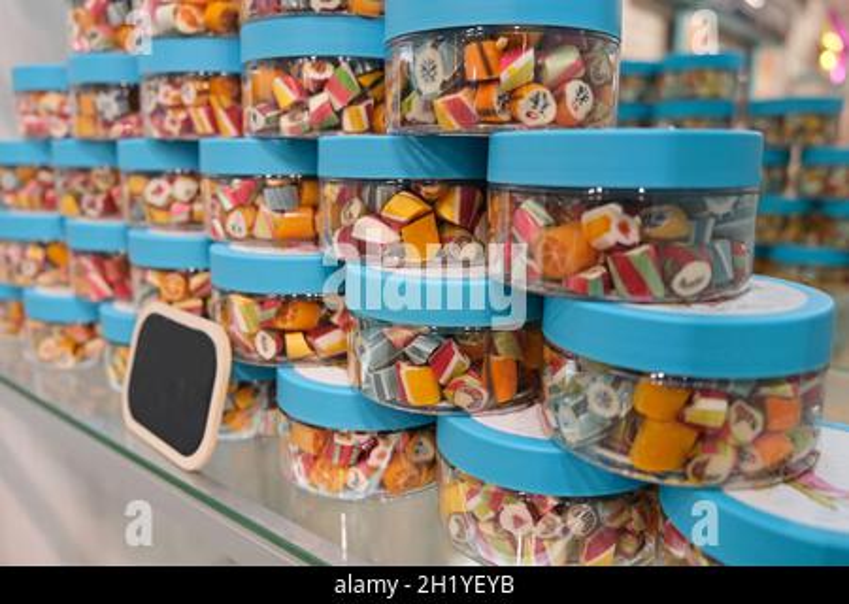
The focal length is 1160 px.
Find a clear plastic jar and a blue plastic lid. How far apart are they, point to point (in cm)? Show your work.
Clear plastic jar: pixel (691, 391), depth ≈ 33.7 cm
Blue plastic lid: pixel (702, 335), depth ≈ 33.4 cm
Gap in the image plane ≈ 1.7 cm
Depth gap = 33.7 - 33.4 = 0.3 cm
Straight-line distance = sqrt(gap in the image plane^2 + depth gap^2) = sqrt(1.7^2 + 0.3^2) = 1.7 cm
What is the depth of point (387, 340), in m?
0.404
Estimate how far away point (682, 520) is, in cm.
34.5
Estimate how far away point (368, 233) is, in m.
0.421
